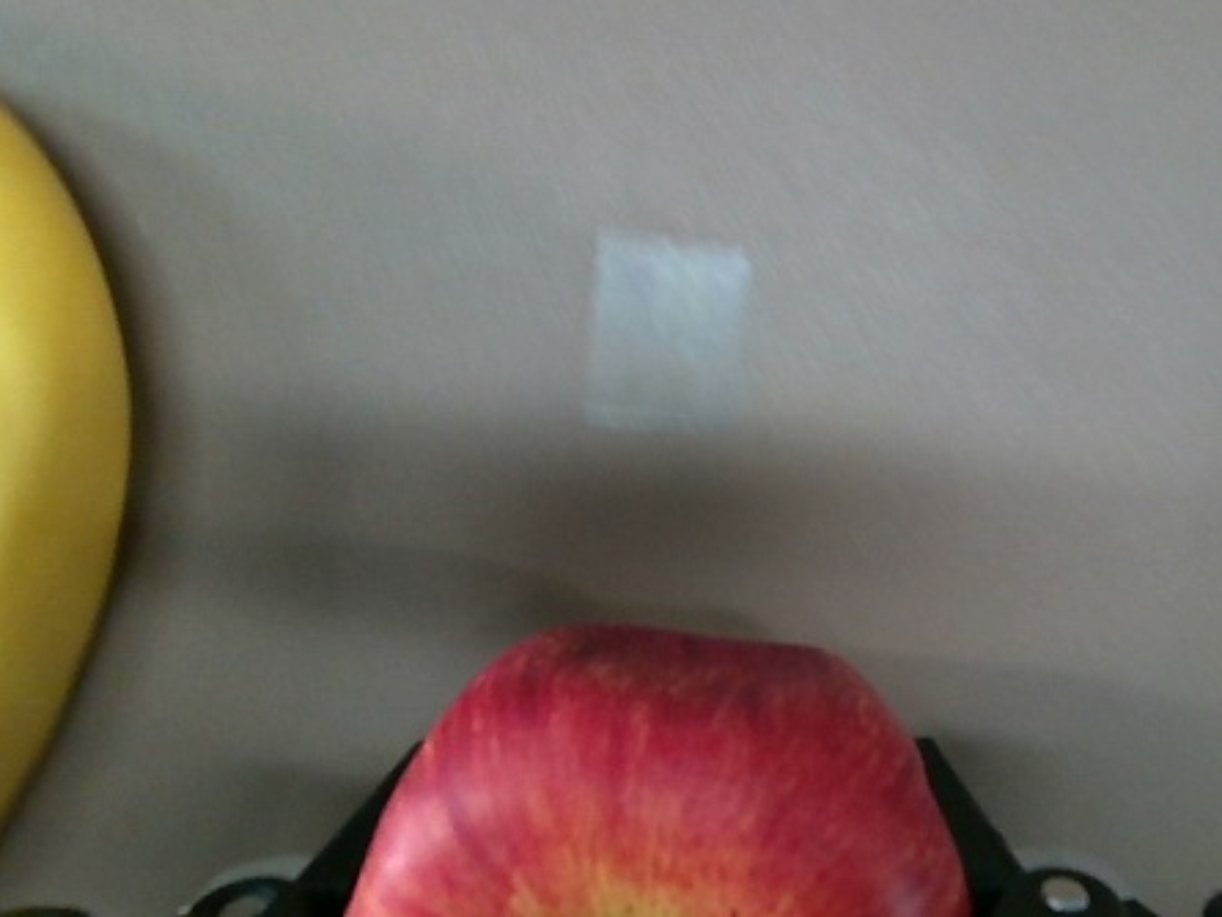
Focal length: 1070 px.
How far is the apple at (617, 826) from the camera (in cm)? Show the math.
Actual size ≈ 5.9 cm
Endpoints: (380, 826), (943, 826)
Apparent size = 943 - 380 = 563 px
Depth = focal length × actual size / apparent size = 1070 × 5.9 / 563 = 11.2 cm
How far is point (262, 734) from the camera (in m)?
0.173
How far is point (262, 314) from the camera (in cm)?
17.1
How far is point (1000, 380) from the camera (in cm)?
17.5
